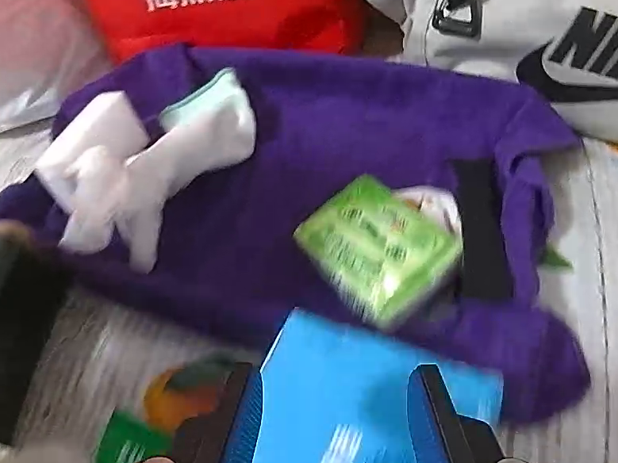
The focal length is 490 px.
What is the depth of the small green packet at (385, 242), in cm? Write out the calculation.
Real size ~ 5.7 cm
Opposite edges: (334, 288), (419, 212)
Apparent size = sqrt((419 - 334)**2 + (288 - 212)**2) = 114 px
Depth = focal length * real size / apparent size = 490 * 5.7 / 114 = 24.5 cm
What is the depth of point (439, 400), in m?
0.10
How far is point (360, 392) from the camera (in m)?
0.16
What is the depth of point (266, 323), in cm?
21.9
